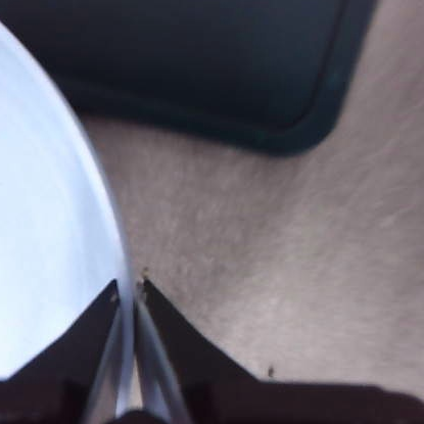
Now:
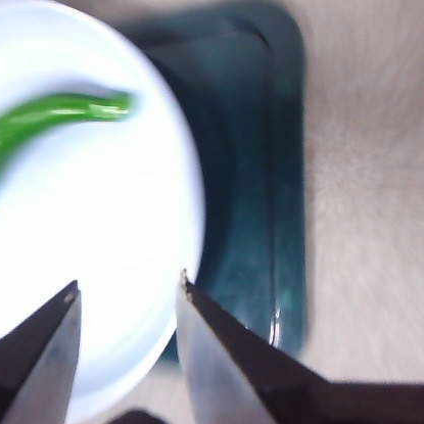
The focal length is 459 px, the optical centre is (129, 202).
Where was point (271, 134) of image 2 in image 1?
out of view
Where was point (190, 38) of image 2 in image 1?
out of view
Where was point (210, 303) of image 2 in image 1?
on the gripper
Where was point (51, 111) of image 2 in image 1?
out of view
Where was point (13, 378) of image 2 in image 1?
on the gripper
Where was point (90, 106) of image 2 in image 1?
out of view
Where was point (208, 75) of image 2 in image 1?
out of view
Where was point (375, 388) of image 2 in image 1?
on the gripper
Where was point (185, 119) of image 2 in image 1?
out of view
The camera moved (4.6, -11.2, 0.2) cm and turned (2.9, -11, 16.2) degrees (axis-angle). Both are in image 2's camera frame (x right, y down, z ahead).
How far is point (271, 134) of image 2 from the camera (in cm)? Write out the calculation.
Same point in image 1: out of view, so can't triangulate
Estimated depth ~ 20.1 cm
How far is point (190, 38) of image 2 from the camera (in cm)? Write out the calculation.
Same point in image 1: out of view, so can't triangulate
Estimated depth ~ 21.6 cm
